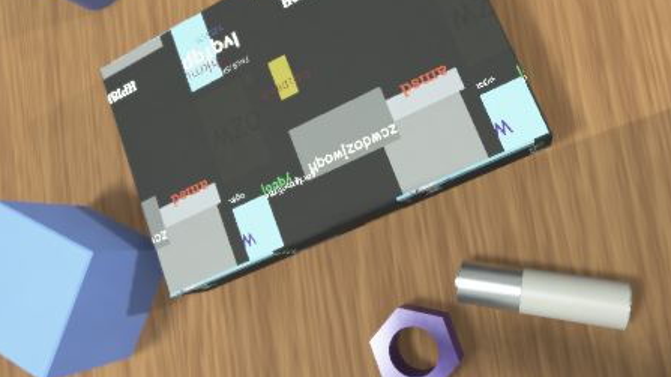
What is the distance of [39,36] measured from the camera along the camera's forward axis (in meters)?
0.274

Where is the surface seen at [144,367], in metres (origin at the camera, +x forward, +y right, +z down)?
(0.244, -0.076, 0.072)

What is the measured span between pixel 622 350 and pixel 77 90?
23.5cm

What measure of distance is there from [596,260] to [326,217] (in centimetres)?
8.7

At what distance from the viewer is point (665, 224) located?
0.188 m

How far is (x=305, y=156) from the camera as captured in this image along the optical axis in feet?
0.652

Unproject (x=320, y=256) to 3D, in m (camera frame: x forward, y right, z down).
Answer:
(0.223, -0.006, 0.025)

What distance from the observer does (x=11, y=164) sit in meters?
0.274

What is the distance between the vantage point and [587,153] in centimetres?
19.7

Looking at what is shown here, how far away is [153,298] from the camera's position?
0.245m

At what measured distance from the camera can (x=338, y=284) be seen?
22.0 centimetres

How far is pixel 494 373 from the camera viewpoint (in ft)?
0.660
